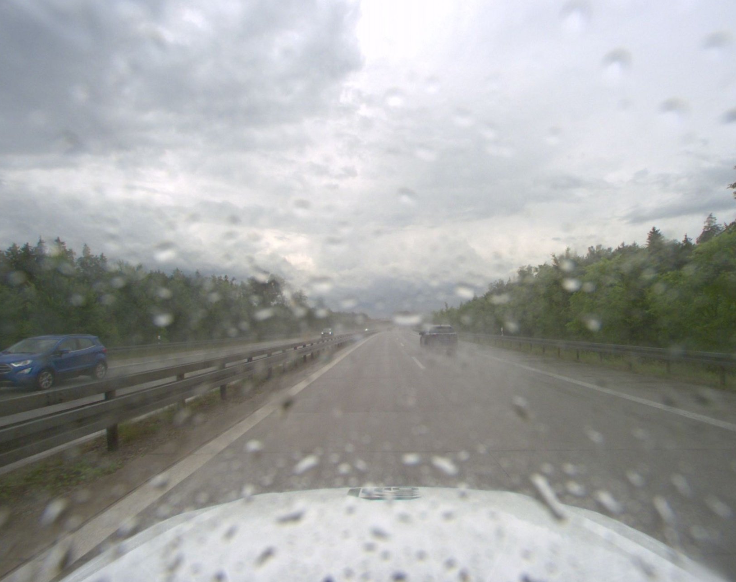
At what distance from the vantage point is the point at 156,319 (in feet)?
119

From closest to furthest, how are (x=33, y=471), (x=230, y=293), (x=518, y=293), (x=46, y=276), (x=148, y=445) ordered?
(x=33, y=471) → (x=148, y=445) → (x=46, y=276) → (x=518, y=293) → (x=230, y=293)

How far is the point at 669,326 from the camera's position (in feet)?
54.5

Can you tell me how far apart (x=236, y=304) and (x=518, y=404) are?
167 ft

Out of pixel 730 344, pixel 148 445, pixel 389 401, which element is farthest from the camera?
pixel 730 344

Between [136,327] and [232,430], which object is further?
[136,327]

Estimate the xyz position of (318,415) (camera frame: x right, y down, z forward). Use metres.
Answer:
(-0.85, 2.12, 7.39)

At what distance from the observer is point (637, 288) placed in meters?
19.8

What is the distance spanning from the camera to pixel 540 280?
30563 millimetres

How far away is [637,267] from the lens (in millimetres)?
19760

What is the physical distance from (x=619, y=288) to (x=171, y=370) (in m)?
22.0

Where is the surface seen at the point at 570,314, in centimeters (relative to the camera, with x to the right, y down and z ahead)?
(1215, 147, 2592)

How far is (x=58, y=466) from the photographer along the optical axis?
525 cm

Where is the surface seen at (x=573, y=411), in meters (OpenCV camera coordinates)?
(3.52, 2.05, 7.29)

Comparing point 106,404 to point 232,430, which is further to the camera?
point 232,430

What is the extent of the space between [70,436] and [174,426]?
8.49 ft

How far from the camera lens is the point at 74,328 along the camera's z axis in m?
27.1

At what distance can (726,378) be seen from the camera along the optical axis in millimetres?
11921

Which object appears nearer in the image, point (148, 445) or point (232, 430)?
point (148, 445)

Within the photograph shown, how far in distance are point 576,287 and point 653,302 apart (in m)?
7.18

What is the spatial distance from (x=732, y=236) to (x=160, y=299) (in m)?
38.3

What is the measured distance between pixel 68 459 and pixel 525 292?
111ft

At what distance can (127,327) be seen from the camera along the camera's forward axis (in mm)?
33150
